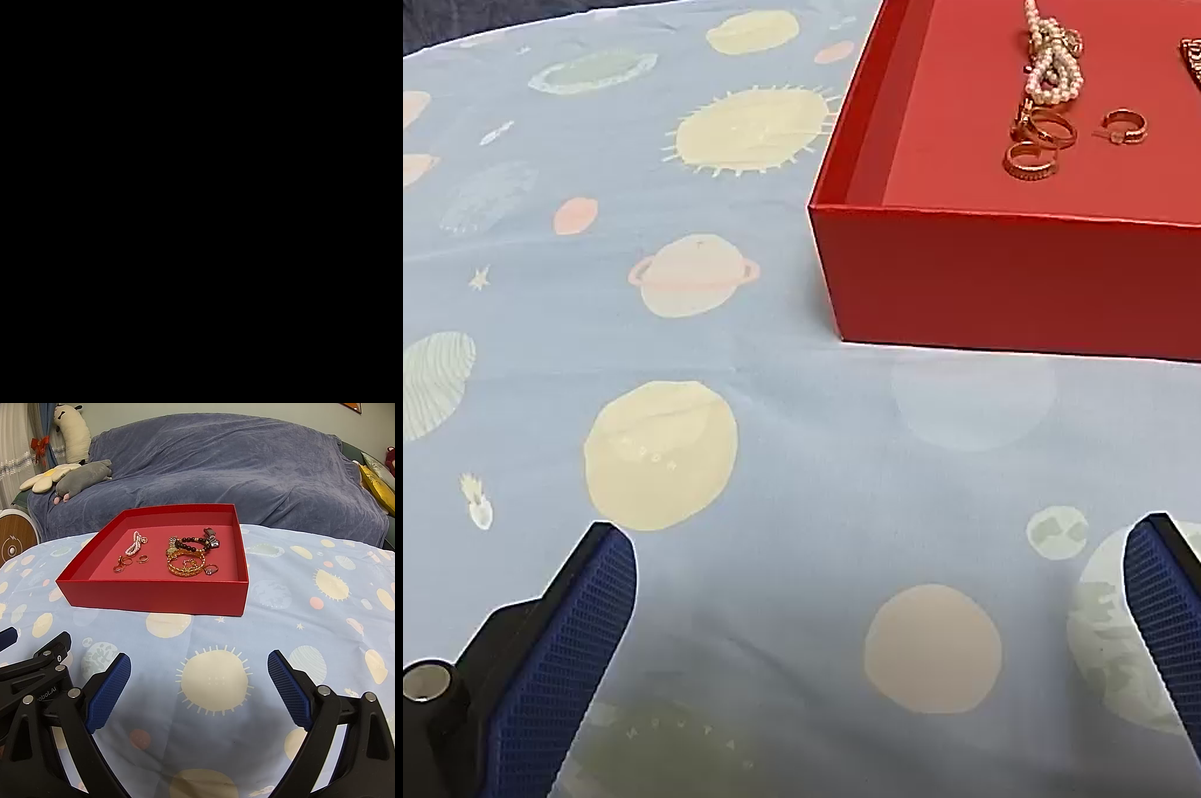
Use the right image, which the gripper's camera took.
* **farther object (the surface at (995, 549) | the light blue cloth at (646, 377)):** the light blue cloth at (646, 377)
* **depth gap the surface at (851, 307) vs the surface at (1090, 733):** 2.3in
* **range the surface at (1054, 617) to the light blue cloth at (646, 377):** 5.1in
